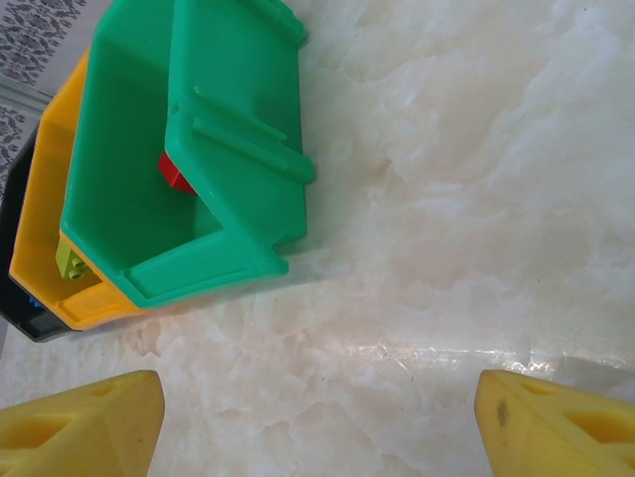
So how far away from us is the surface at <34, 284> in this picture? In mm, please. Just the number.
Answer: 291
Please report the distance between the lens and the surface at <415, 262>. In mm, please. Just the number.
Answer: 153
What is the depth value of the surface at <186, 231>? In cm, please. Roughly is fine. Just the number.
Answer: 26
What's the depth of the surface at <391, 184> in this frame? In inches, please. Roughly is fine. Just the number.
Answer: 7
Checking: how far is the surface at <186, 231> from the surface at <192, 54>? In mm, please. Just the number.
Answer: 129
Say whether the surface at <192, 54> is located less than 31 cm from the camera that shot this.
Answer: Yep.
